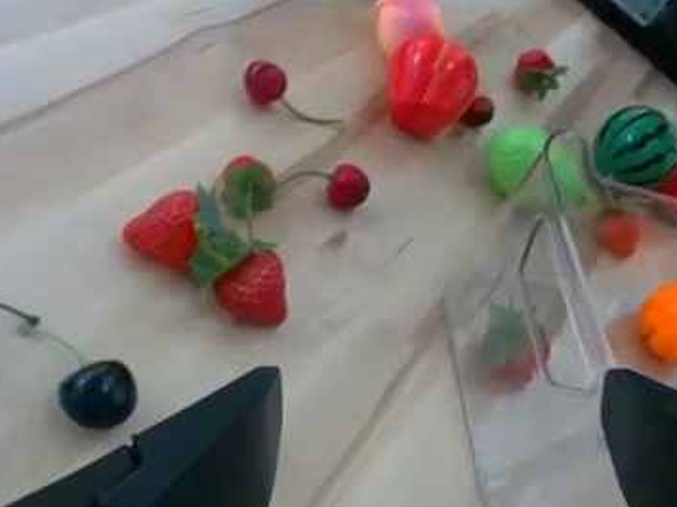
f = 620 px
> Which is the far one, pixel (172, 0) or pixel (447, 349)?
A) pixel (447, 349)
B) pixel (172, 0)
B
